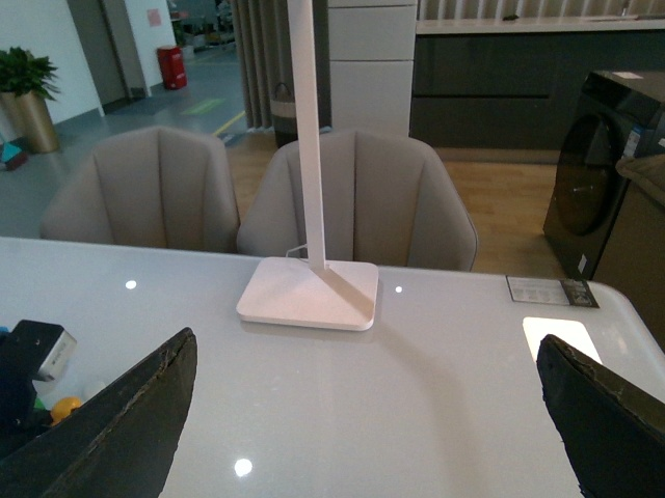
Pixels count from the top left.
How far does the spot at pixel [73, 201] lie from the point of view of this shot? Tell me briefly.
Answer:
Estimated at 38.2 inches.
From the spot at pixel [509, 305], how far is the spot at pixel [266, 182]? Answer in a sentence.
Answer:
I'd say 21.8 inches.
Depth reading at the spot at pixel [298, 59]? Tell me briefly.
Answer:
Looks like 21.9 inches.
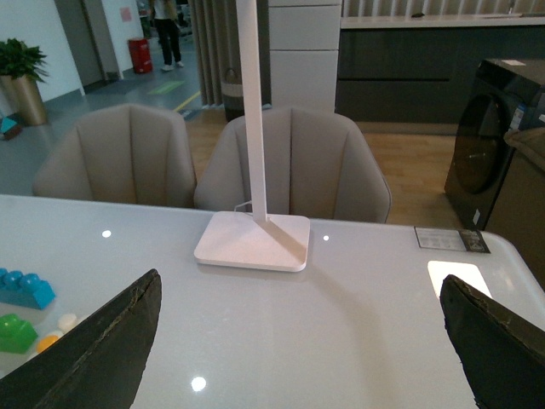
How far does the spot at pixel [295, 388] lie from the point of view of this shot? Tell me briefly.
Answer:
Estimated at 18.2 inches.
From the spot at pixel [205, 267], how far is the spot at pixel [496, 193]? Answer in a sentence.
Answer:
I'd say 62.7 inches.
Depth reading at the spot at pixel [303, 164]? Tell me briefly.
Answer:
Looks like 37.0 inches.
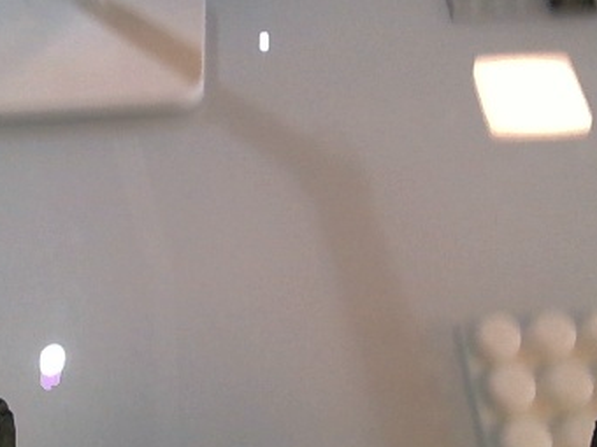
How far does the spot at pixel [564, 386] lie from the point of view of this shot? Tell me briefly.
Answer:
Estimated at 16.4 inches.
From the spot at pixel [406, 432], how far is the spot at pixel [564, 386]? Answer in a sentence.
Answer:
I'd say 3.8 inches.
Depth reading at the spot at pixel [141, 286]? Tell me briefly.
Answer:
Looks like 19.8 inches.
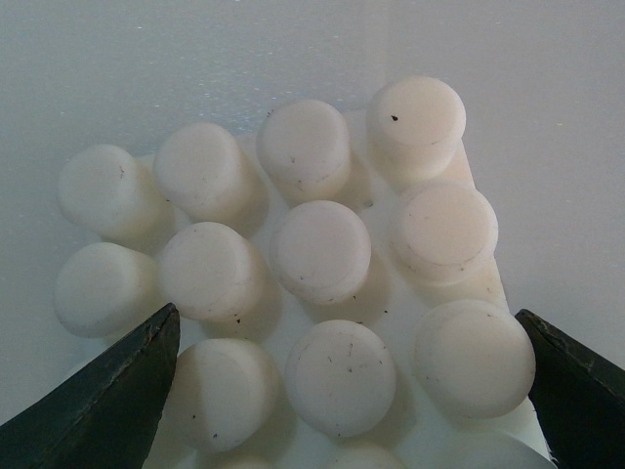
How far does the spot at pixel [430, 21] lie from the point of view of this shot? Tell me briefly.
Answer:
Estimated at 5.6 inches.
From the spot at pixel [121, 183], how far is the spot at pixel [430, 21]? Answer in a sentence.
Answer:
I'd say 4.7 inches.
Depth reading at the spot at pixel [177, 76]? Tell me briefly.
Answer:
Looks like 6.0 inches.
